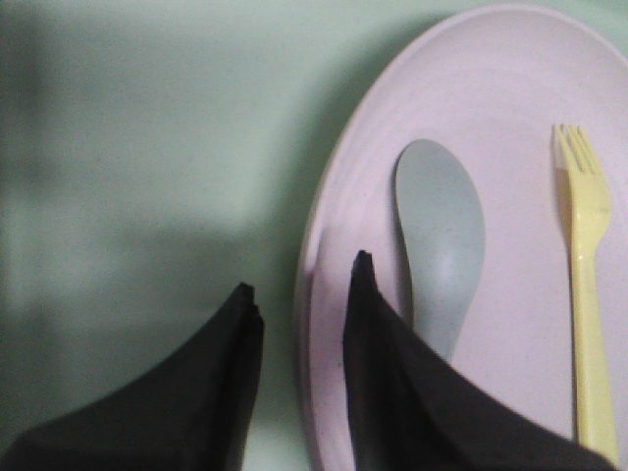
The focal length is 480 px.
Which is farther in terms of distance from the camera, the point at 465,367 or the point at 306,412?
the point at 465,367

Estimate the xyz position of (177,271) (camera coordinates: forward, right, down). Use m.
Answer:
(0.134, -0.038, 0.016)

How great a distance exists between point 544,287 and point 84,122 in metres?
0.188

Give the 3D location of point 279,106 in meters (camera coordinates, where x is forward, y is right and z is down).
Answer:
(0.153, -0.011, -0.034)

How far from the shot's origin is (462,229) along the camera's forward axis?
0.168 metres

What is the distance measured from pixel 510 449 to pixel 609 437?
0.203 meters

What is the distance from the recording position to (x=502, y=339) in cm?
19.4

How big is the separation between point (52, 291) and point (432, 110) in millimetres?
134

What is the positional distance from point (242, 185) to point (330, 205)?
0.029m

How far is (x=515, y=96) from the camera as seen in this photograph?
20.3 cm

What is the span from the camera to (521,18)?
7.09 inches

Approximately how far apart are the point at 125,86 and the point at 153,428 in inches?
3.79

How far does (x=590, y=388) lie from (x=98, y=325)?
203 millimetres

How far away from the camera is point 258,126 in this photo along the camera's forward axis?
149mm

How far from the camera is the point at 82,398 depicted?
0.120 metres

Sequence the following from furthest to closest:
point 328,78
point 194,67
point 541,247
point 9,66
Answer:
point 541,247 > point 328,78 > point 194,67 > point 9,66

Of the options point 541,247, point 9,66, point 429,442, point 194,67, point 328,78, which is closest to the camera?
point 429,442

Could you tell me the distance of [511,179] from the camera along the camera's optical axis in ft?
0.667

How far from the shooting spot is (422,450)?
7.0cm

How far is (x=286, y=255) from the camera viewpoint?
15.1 cm

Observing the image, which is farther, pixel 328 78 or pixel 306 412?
pixel 328 78

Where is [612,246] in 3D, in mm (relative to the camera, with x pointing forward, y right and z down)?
(236, 145, 16)

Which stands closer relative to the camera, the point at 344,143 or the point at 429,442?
the point at 429,442
